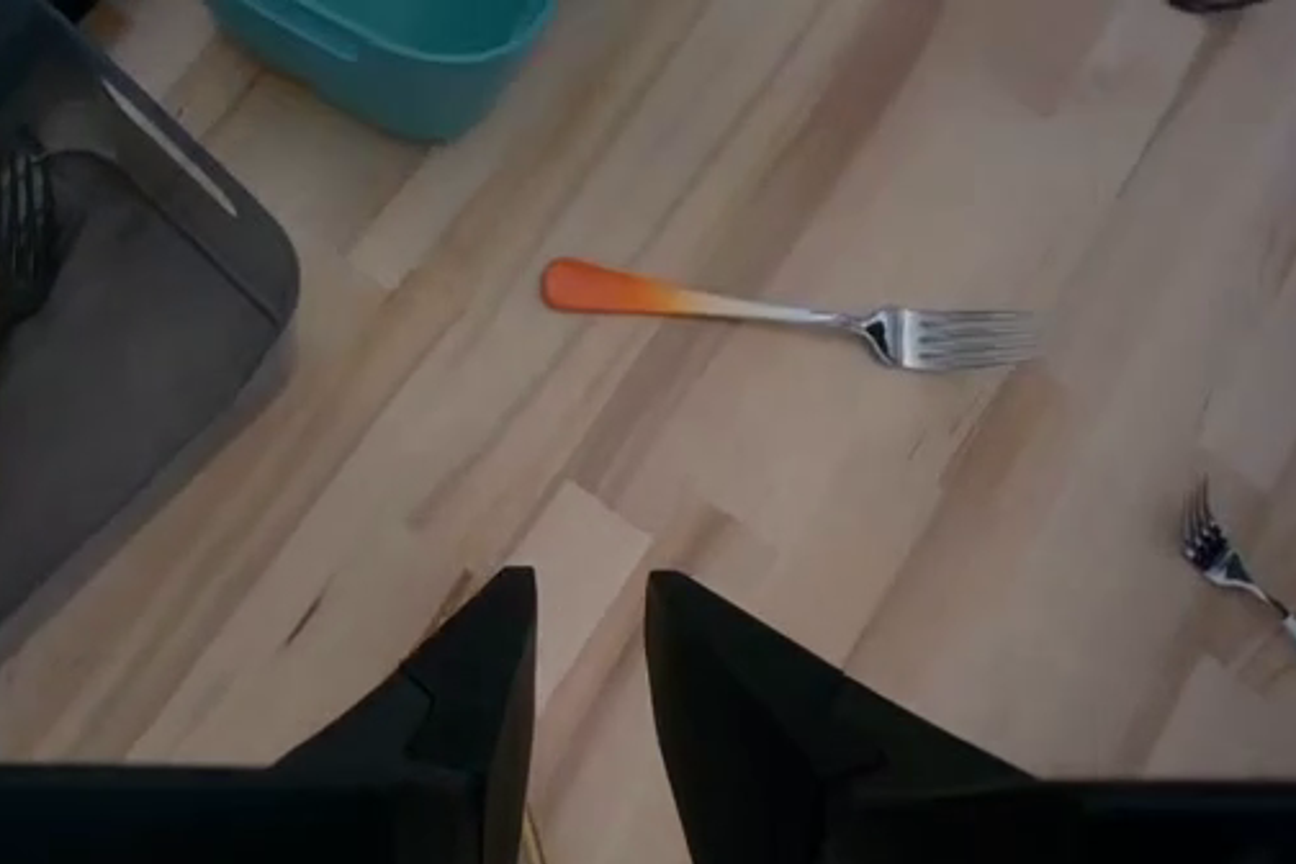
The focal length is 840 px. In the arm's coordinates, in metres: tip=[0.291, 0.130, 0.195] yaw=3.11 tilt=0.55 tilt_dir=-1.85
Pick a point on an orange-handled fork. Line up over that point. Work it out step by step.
Orange-handled fork: pixel (937, 343)
Where the gripper would land: (476, 621)
Offset right in the image: about 0.197 m
Offset up in the image: about 0.117 m
Image right, in the arm's axes = (cos(yaw), sin(yaw)) = (cos(3.11), sin(3.11)) = (-1.000, 0.032)
Image up, in the arm's axes = (-sin(yaw), cos(yaw)) = (-0.032, -1.000)
Move = offset right * image right + offset up * image up = 0.197 * (-1.000, 0.032) + 0.117 * (-0.032, -1.000) = (-0.201, -0.111) m
Goal = tip + move = (0.291, 0.130) + (-0.201, -0.111) = (0.090, 0.019) m
Distance to move = sqrt((-0.201)^2 + (-0.111)^2) = 0.230 m
Lined up to begin with (within 0.02 m)? 0.230 >= 0.02, so no
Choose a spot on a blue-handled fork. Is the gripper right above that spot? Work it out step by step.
Blue-handled fork: pixel (21, 227)
Where the gripper would land: (476, 621)
Offset right in the image: about -0.166 m
Offset up in the image: about 0.138 m
Image right, in the arm's axes = (cos(yaw), sin(yaw)) = (cos(3.11), sin(3.11)) = (-1.000, 0.032)
Image up, in the arm's axes = (-sin(yaw), cos(yaw)) = (-0.032, -1.000)
Move = offset right * image right + offset up * image up = -0.166 * (-1.000, 0.032) + 0.138 * (-0.032, -1.000) = (0.162, -0.143) m
Goal = tip + move = (0.291, 0.130) + (0.162, -0.143) = (0.453, -0.013) m
Distance to move = sqrt(0.162^2 + (-0.143)^2) = 0.216 m
Lined up (within 0.02 m)? 0.216 >= 0.02, so no
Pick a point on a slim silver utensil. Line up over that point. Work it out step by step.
Slim silver utensil: pixel (1209, 554)
Where the gripper would land: (476, 621)
Offset right in the image: about 0.327 m
Offset up in the image: about 0.029 m
Image right, in the arm's axes = (cos(yaw), sin(yaw)) = (cos(3.11), sin(3.11)) = (-1.000, 0.032)
Image up, in the arm's axes = (-sin(yaw), cos(yaw)) = (-0.032, -1.000)
Move = offset right * image right + offset up * image up = 0.327 * (-1.000, 0.032) + 0.029 * (-0.032, -1.000) = (-0.328, -0.019) m
Goal = tip + move = (0.291, 0.130) + (-0.328, -0.019) = (-0.037, 0.111) m
Distance to move = sqrt((-0.328)^2 + (-0.019)^2) = 0.329 m
Lined up to begin with (within 0.02 m)? 0.329 >= 0.02, so no
